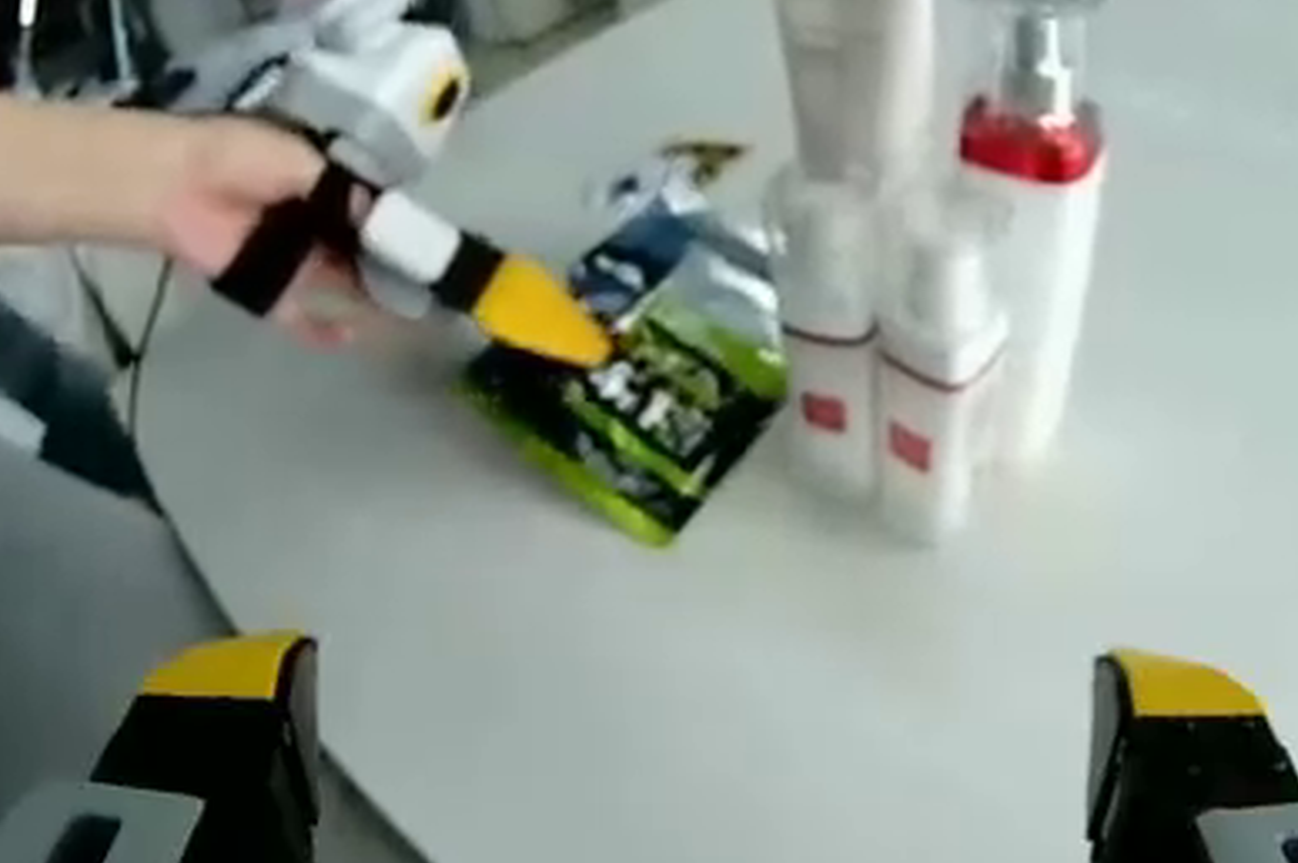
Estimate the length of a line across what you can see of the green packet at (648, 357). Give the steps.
True span ~ 10.1 cm
Edge pixels: (570, 279), (745, 454)
Span in pixels = sqrt((745 - 570)**2 + (454 - 279)**2) = 247 px
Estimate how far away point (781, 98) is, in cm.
52.1
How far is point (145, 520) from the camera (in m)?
0.295
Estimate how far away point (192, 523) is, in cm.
29.6
